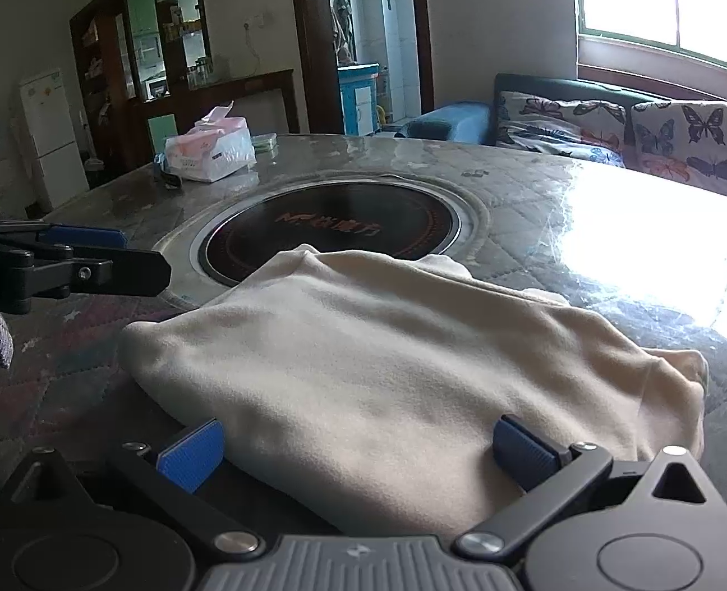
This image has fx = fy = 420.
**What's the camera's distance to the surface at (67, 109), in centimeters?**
308.7cm

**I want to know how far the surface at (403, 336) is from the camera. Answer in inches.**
8.1in

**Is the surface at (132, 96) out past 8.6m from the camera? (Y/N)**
N

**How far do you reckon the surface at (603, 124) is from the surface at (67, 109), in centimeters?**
444.3cm

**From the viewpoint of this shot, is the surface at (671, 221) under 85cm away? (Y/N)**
Y

